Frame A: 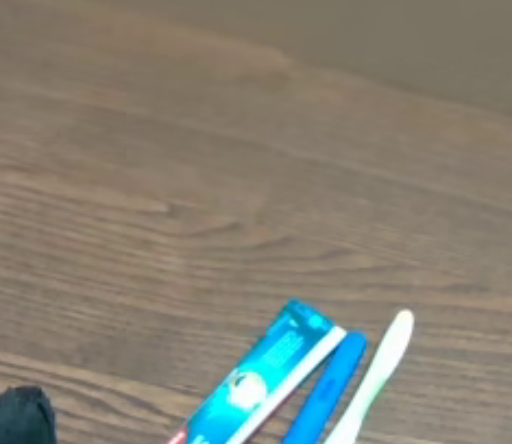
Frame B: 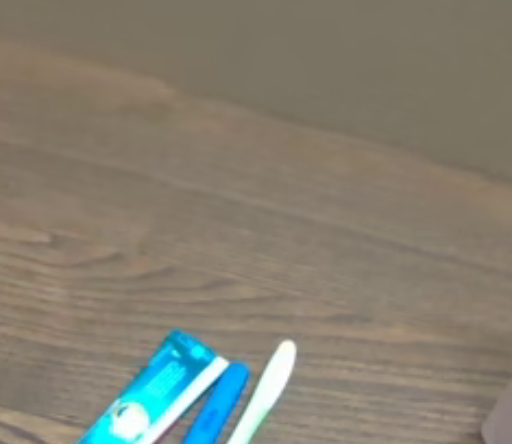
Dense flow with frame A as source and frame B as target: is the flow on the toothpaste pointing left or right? left
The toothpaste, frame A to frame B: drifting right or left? left
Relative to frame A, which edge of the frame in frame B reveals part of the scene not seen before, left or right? right
